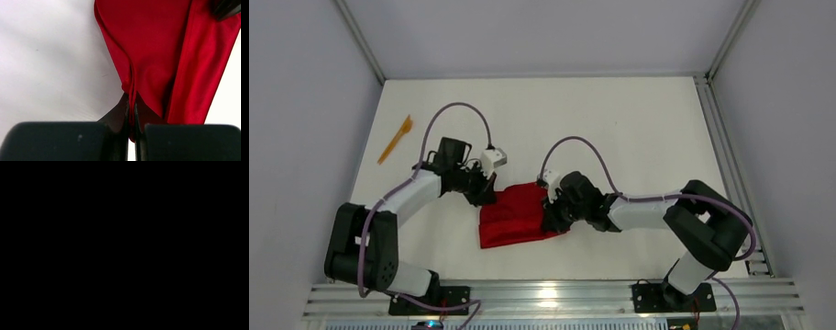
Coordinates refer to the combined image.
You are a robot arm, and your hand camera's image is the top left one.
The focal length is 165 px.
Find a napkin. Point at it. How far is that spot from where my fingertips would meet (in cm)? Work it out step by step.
Where the fingertips would meet: pixel (131, 95), depth ≈ 14.9 cm
Napkin: pixel (159, 36), depth ≈ 19.6 cm
Forward = object depth - fingertip depth = 19.6 - 14.9 = 4.7 cm
Right of the fingertips ≈ 3.3 cm
Down from the fingertips ≈ -6.4 cm
Straight-line distance = sqrt(forward^2 + right^2 + down^2) = sqrt(4.7^2 + 3.3^2 + (-6.4)^2) = 8.6 cm
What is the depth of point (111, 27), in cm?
18.3
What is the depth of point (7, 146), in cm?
3.1
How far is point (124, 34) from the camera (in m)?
0.187
